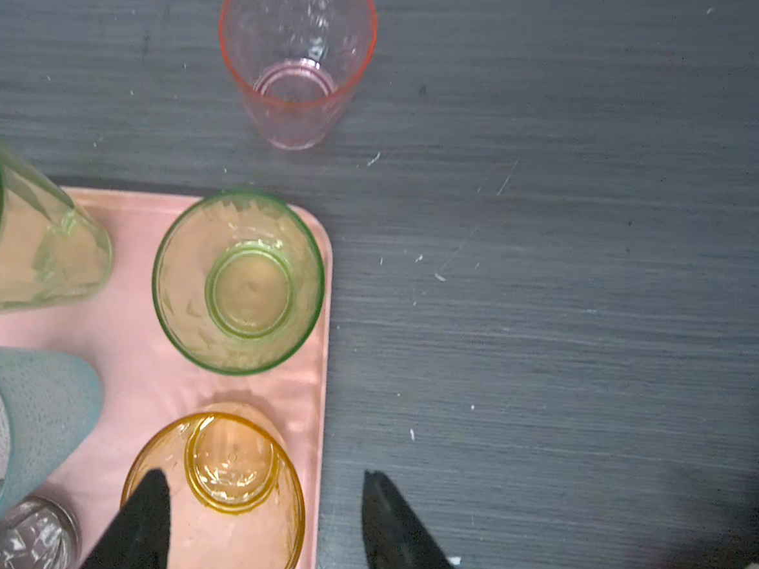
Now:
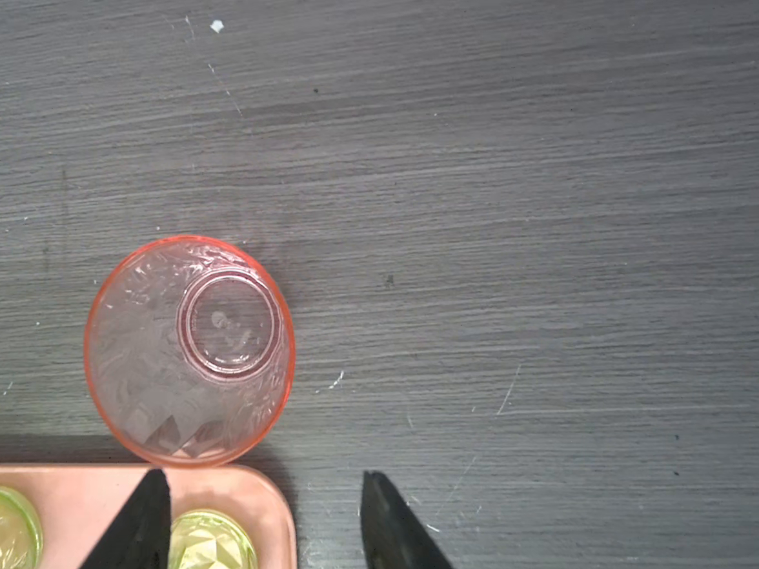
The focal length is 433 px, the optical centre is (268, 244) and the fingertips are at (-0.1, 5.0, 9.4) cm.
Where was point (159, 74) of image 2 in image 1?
out of view
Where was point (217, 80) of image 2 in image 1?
out of view
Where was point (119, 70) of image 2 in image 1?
out of view
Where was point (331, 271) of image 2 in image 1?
[377, 77]
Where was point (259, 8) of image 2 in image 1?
out of view
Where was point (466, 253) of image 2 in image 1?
[483, 75]
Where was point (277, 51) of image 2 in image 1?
out of view
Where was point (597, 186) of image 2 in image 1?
[584, 39]
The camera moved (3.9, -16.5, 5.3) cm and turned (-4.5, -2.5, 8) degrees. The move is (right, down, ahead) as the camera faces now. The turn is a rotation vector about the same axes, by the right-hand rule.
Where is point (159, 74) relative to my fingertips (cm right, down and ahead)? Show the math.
Same point in image 1: out of view, so can't triangulate
Depth by eye ≈ 27.0 cm
Right of the camera ≈ -6.8 cm
Down from the camera ≈ -10.0 cm
From the fingertips = (right, down, depth) - fingertips = (-6.8, -10.0, 27.0) - (-0.1, 5.0, 9.4) = (-6.7, -15.0, 17.6) cm
Would closing now pinch that exact spot? no
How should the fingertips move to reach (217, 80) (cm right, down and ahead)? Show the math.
Same point in image 1: out of view, so can't triangulate
Depth by eye ≈ 26.5 cm
Right of the camera ≈ -3.2 cm
Down from the camera ≈ -9.5 cm
From the fingertips = (right, down, depth) - fingertips = (-3.2, -9.5, 26.5) - (-0.1, 5.0, 9.4) = (-3.1, -14.5, 17.1) cm
Would closing now pinch that exact spot? no
